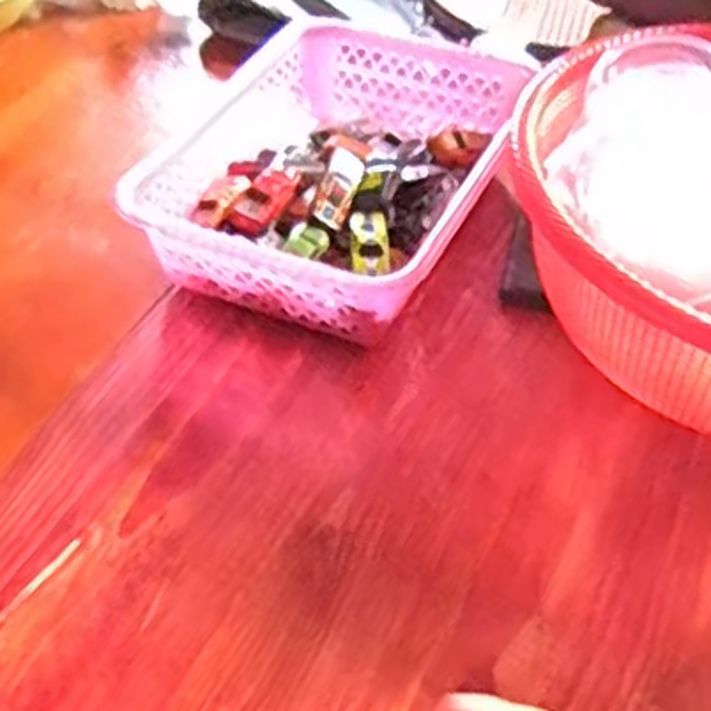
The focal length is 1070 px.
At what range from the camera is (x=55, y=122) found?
0.89 metres

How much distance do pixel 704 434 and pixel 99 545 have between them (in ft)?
1.20

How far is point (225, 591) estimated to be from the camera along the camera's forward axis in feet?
1.86

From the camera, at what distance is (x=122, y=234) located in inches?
31.45

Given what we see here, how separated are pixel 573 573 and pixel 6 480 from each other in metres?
0.33

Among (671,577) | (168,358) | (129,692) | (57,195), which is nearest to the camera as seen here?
(129,692)

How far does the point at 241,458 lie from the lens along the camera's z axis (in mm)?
635

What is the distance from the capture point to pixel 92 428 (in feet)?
2.13

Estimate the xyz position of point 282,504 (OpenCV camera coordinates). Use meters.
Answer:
(-0.042, 0.086, 0.609)

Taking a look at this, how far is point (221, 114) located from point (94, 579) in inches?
14.46

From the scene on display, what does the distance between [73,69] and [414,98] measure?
1.032 feet

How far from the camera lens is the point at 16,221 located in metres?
0.79

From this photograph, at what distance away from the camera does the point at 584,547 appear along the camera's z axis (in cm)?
59.2

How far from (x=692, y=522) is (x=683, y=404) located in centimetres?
8.5

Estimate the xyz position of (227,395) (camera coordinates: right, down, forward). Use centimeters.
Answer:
(-8.1, 2.6, 67.4)

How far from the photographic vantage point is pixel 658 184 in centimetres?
63.6

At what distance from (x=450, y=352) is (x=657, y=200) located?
163mm

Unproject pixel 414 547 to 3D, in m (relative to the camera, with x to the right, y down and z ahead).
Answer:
(0.033, 0.107, 0.587)

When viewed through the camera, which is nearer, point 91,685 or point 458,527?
point 91,685

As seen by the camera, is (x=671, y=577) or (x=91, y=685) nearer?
(x=91, y=685)

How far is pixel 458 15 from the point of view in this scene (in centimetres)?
103.7

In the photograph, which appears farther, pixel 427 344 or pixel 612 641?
pixel 427 344

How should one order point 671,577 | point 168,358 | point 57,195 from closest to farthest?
point 671,577 → point 168,358 → point 57,195
